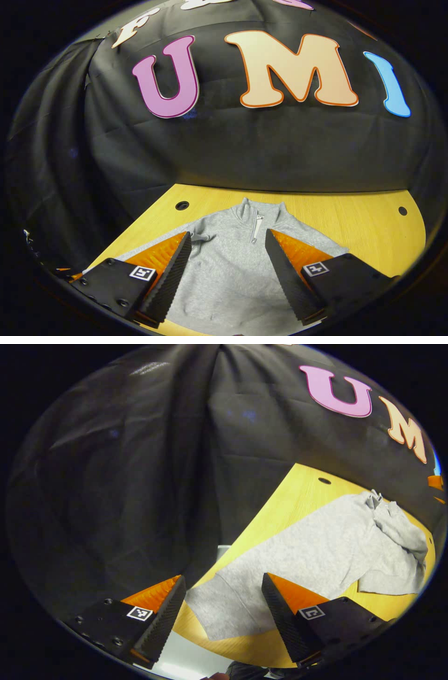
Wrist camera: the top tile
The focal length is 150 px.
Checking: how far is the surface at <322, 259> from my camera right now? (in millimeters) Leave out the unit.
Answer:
70
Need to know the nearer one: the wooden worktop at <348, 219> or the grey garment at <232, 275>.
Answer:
grey garment
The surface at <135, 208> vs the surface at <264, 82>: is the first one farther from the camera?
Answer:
yes
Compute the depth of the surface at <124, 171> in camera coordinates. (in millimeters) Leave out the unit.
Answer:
606
